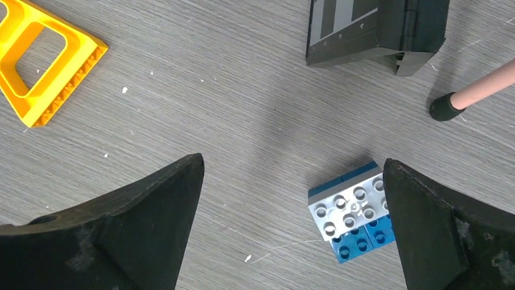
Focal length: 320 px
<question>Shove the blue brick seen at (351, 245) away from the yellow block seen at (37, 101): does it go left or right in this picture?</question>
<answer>right</answer>
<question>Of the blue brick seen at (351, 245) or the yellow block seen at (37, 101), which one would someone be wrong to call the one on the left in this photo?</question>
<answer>the blue brick</answer>
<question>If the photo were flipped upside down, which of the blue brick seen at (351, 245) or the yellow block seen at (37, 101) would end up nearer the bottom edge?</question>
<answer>the yellow block</answer>
